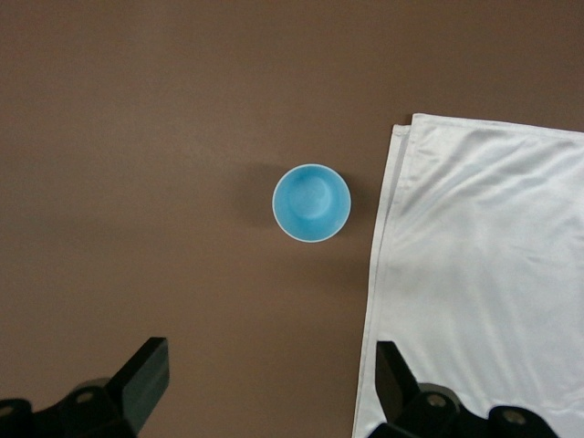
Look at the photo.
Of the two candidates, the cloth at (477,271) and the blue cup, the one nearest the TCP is the blue cup.
